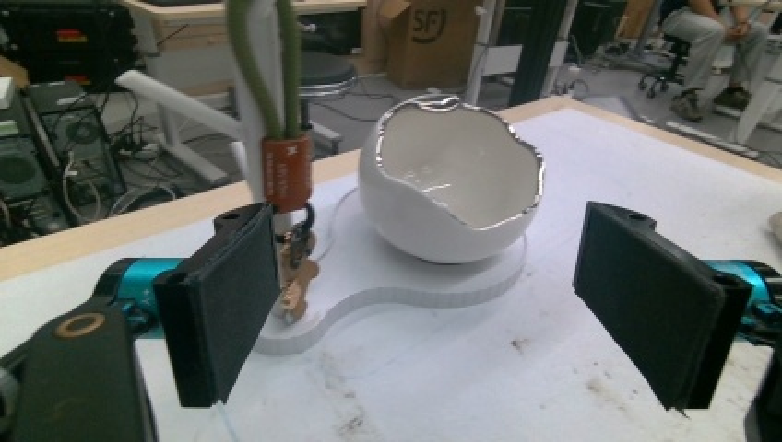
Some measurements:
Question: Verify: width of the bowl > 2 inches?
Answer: yes

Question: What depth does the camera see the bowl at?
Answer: 14.0 inches

